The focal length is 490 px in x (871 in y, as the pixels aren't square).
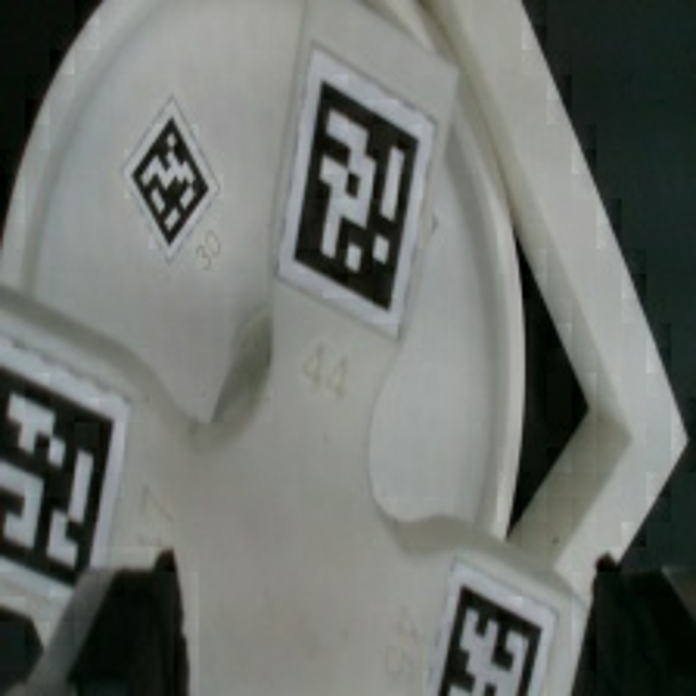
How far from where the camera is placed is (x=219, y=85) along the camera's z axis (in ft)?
0.616

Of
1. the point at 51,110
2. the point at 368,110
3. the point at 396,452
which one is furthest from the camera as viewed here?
the point at 396,452

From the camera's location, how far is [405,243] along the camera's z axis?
0.309 ft

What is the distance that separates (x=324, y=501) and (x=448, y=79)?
0.168 ft

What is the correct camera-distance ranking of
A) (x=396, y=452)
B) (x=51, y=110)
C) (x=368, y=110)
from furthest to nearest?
(x=396, y=452), (x=51, y=110), (x=368, y=110)

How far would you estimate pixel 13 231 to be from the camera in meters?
0.171

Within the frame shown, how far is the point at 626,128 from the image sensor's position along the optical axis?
0.717 feet

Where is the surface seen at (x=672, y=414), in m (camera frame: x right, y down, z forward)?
(0.130, 0.017, 0.200)

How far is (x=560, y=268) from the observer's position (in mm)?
191

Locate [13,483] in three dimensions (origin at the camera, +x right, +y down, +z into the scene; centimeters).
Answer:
(-6.0, 1.4, 8.8)

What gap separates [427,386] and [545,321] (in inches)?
2.24

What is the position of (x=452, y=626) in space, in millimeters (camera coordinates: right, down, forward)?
(21, 33, 102)

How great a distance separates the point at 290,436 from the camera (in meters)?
0.094

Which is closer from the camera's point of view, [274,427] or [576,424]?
[274,427]

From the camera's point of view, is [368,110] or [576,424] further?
[576,424]

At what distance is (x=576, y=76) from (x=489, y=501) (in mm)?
110

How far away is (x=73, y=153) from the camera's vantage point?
18.0 cm

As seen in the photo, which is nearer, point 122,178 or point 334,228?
point 334,228

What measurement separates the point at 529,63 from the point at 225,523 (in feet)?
0.475

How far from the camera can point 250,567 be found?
0.095 meters

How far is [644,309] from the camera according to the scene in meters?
0.228

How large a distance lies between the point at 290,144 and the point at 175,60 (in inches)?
4.58
